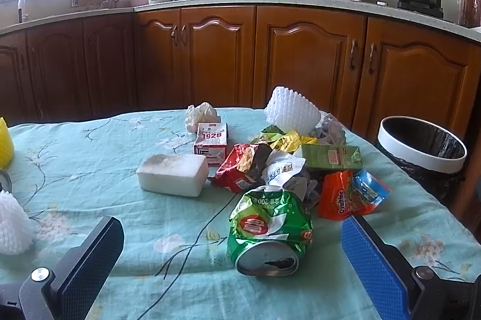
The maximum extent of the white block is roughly 10.5 centimeters.
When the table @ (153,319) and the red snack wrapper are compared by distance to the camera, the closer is the table.
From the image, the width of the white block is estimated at 6.2 centimeters.
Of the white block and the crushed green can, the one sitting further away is the white block.
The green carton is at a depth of 35.3 centimeters.
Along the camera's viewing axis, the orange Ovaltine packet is 31.0 centimeters out.
